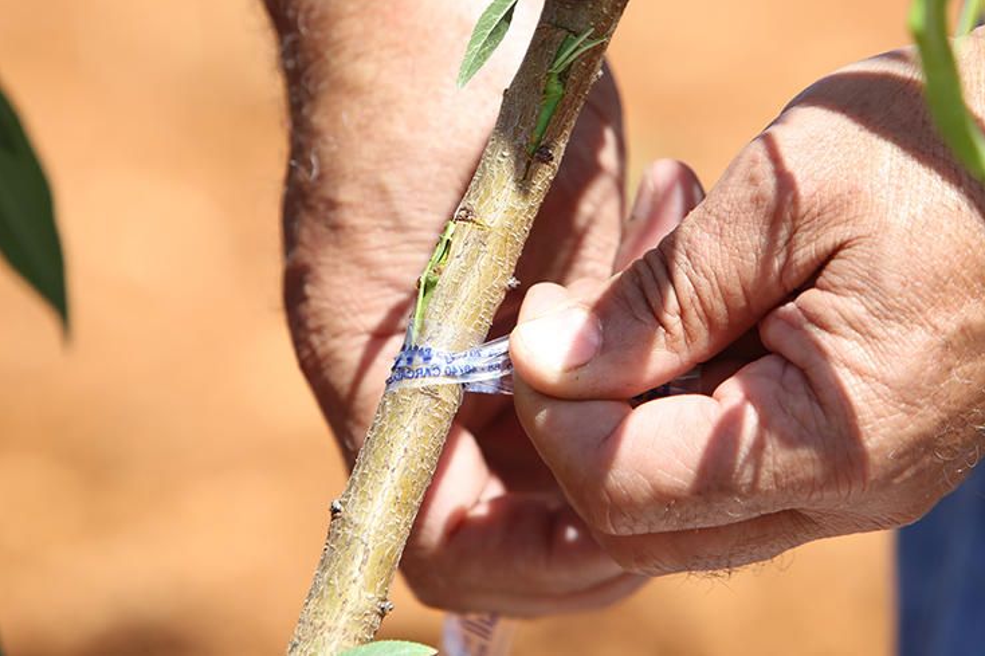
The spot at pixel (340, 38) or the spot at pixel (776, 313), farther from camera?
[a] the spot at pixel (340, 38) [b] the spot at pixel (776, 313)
[a]
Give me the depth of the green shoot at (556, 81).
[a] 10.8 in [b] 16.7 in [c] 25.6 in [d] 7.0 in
[b]
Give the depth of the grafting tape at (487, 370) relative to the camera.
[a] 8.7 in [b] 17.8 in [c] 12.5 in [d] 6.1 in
[b]
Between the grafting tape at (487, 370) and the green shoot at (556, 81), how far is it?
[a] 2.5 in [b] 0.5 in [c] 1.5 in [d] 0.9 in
[a]
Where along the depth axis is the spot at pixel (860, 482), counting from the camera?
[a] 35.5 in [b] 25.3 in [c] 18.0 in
[c]
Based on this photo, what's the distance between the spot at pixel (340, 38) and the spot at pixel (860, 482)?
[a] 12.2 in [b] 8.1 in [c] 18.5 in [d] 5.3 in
[b]
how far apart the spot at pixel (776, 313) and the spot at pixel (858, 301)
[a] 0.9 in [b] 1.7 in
[a]
